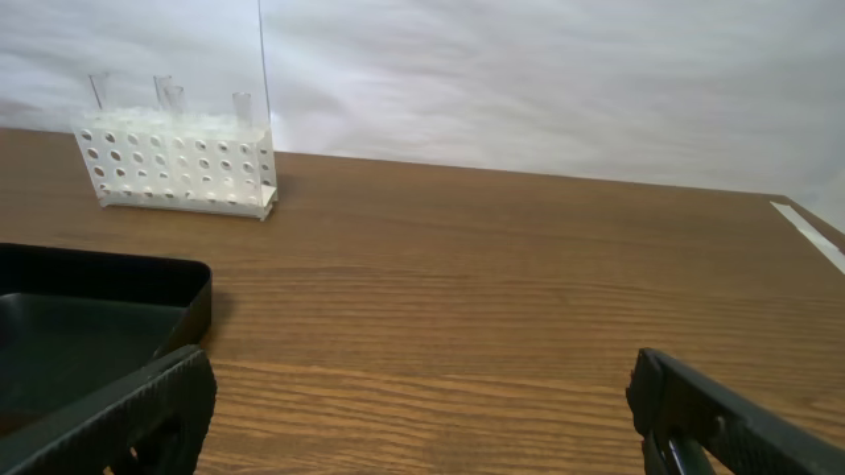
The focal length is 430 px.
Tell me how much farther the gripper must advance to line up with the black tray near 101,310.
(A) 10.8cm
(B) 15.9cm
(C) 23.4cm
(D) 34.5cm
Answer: B
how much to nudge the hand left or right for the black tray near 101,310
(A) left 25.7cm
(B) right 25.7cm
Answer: A
